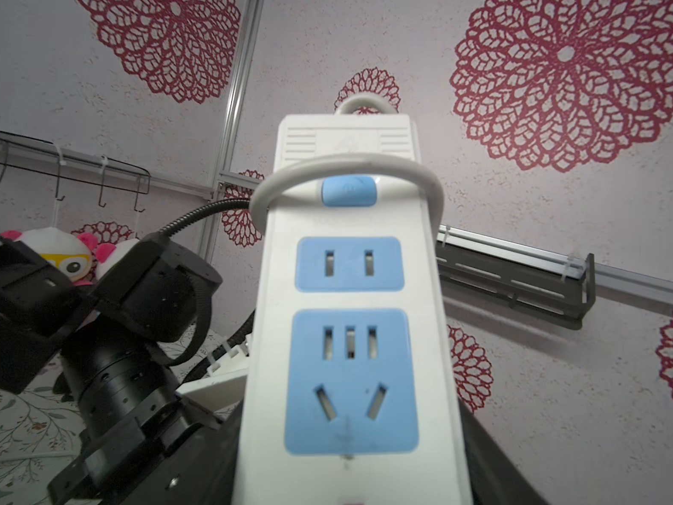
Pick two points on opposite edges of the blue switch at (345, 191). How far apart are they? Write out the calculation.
Physical size ≈ 2.1 cm
Opposite edges: (321, 191), (376, 191)
Apparent size = 376 - 321 = 55 px
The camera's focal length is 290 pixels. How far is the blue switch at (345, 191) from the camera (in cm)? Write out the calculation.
Distance = focal length × physical size / apparent size = 290 × 2.1 / 55 = 11.1 cm
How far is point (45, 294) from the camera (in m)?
0.188
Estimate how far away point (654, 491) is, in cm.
43.5
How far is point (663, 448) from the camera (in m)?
0.431
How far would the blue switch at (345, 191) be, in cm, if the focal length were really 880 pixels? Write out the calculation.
Distance = focal length × physical size / apparent size = 880 × 2.1 / 55 = 33.6 cm
